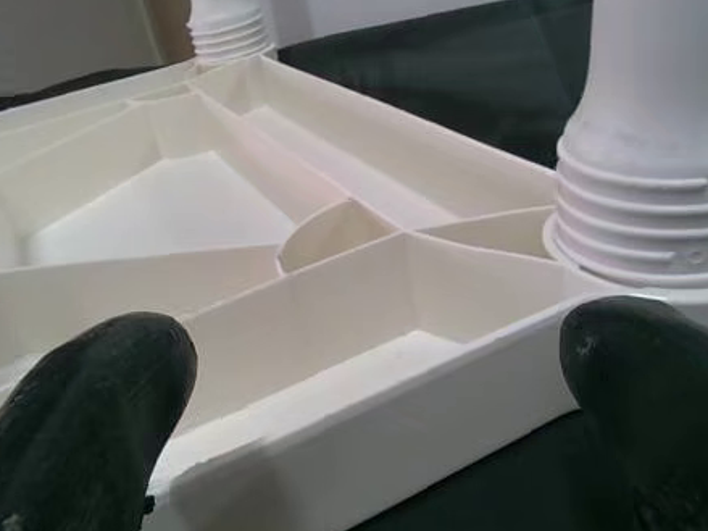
farther from camera (the point at (91, 407) vs the point at (413, 278)): the point at (413, 278)
additional distance the point at (387, 341) beyond the point at (670, 128): 57 millimetres
the point at (607, 402) depth estimate: 87 millimetres
